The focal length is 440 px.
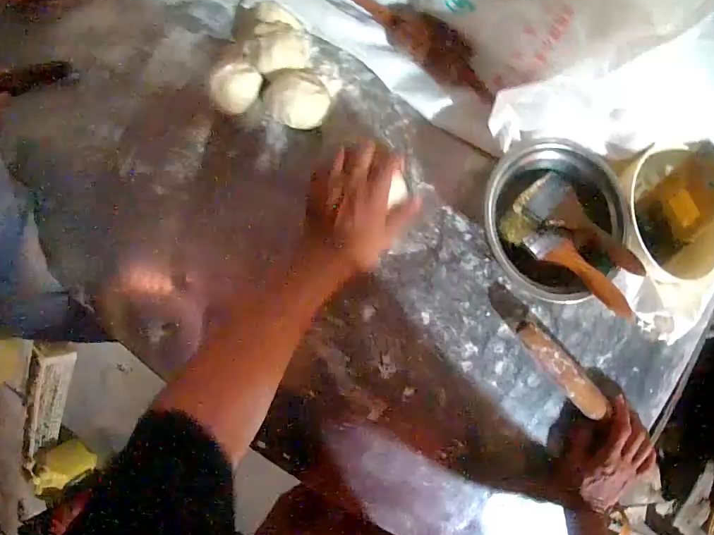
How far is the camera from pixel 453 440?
465 mm

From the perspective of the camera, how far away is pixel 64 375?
3.643 feet

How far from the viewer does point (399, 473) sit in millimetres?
467

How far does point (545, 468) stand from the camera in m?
0.448

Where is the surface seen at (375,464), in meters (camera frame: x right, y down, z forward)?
(0.021, 0.230, 0.471)

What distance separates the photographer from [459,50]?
43.5cm

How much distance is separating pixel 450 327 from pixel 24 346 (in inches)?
46.25

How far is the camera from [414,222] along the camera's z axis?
1.564 feet

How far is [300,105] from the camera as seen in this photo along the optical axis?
0.456 m

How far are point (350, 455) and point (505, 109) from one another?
0.412 meters

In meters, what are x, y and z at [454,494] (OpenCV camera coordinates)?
(0.116, 0.272, 0.460)

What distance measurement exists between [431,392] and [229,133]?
39.0 centimetres

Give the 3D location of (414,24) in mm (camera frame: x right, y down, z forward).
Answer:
(63, -274, 431)

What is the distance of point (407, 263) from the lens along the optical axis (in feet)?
1.564

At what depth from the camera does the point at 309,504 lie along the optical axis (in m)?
0.472

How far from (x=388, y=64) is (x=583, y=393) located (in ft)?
1.444
